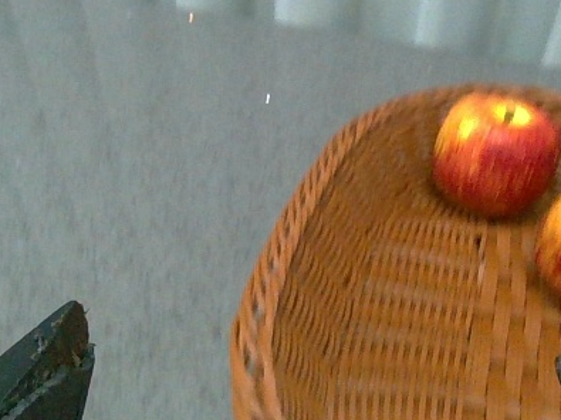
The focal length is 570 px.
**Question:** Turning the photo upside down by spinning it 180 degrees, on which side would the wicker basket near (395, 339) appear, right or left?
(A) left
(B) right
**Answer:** (A) left

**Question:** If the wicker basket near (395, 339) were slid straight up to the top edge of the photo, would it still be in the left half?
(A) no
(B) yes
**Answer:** (A) no

